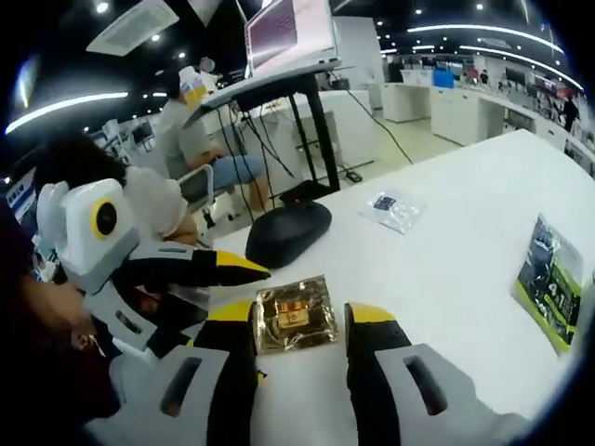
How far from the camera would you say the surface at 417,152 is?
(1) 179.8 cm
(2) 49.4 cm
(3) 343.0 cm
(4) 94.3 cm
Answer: (1)
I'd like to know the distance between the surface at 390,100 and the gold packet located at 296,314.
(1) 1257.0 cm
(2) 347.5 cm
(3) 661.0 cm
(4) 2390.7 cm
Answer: (2)
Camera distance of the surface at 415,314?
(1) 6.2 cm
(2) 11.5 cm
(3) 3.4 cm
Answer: (2)
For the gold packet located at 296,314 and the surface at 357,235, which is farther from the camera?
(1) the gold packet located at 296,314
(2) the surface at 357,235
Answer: (2)
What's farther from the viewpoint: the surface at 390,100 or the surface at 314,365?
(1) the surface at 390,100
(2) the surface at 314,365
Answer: (1)
